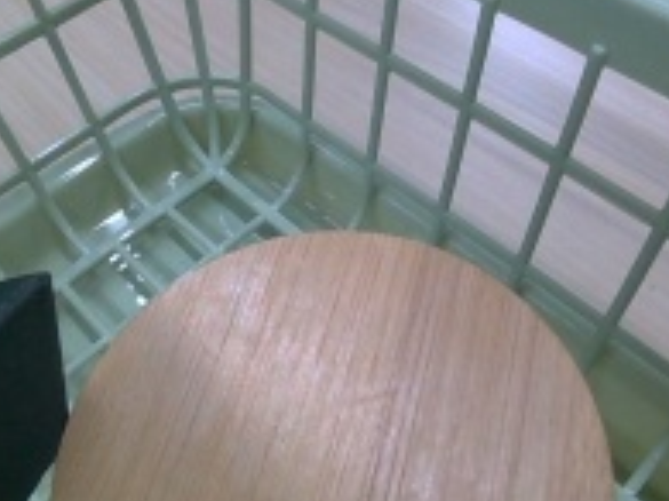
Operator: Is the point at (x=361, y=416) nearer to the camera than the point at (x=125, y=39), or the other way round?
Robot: the point at (x=361, y=416)
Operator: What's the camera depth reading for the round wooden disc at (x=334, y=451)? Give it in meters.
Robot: 0.090 m
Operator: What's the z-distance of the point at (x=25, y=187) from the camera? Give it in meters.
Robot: 0.265 m
